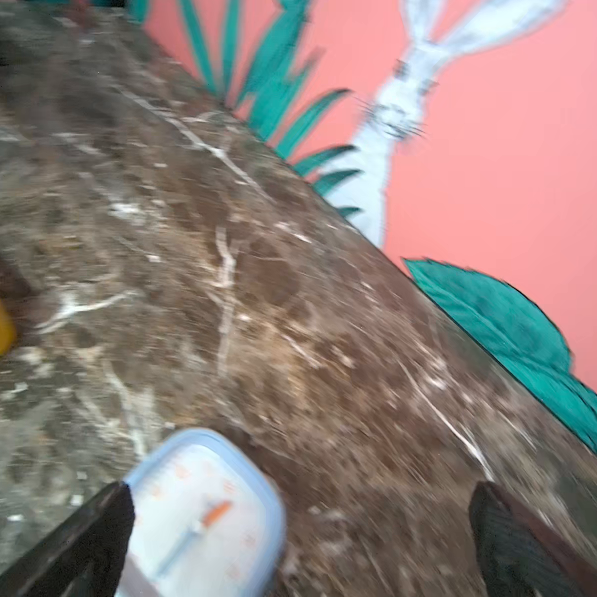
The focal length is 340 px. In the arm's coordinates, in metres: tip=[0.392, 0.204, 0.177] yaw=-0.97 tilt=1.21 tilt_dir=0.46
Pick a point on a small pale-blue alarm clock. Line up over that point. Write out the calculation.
Small pale-blue alarm clock: pixel (202, 516)
Where the gripper would land: (219, 556)
Error right in the picture ~ -0.013 m
Error up in the picture ~ 0.017 m
Picture right, in the arm's axes = (cos(yaw), sin(yaw)) = (cos(-0.97), sin(-0.97)) = (0.565, -0.825)
Picture up, in the arm's axes = (-sin(yaw), cos(yaw)) = (0.825, 0.565)
Move = error right * picture right + error up * picture up = -0.013 * (0.565, -0.825) + 0.017 * (0.825, 0.565) = (0.007, 0.020) m
New position = tip + move = (0.392, 0.204) + (0.007, 0.020) = (0.399, 0.224) m
Distance to move = sqrt(0.007**2 + 0.020**2) = 0.021 m
Lined up to begin with (within 0.02 m)? 0.021 >= 0.02, so no
